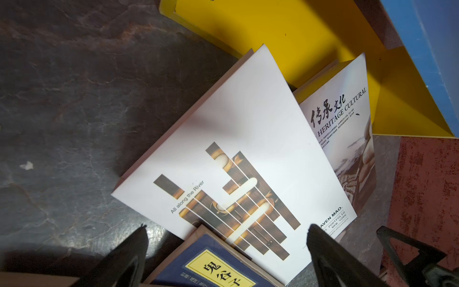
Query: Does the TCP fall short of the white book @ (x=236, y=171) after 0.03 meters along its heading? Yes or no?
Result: Yes
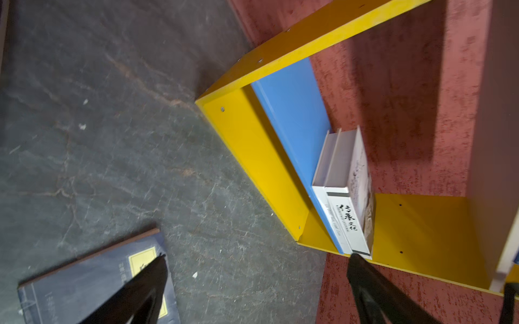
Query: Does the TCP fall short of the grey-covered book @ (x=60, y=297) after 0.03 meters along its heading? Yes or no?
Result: Yes
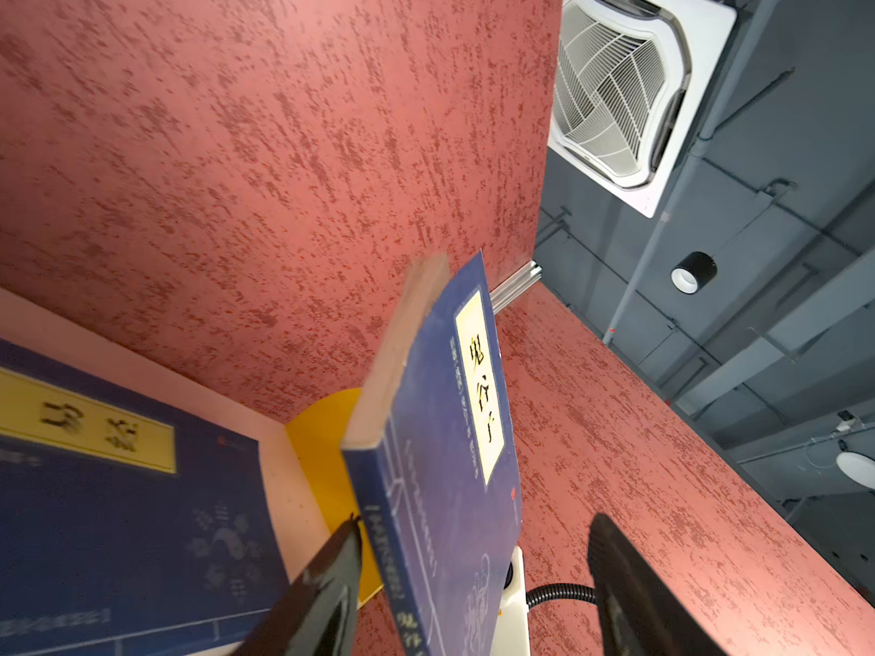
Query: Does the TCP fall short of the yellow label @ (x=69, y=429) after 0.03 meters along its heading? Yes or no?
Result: Yes
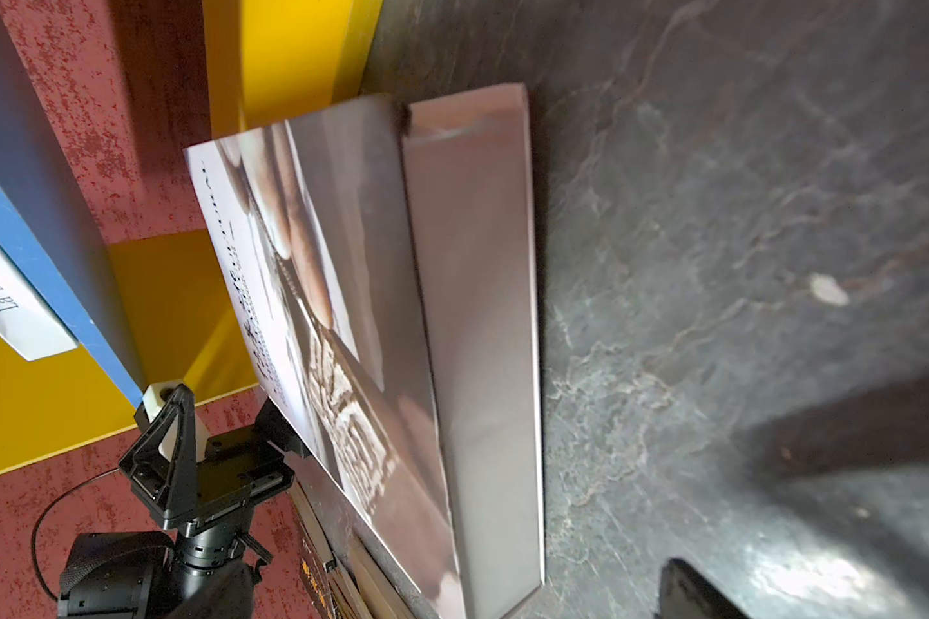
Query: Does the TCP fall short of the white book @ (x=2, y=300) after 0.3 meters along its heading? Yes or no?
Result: No
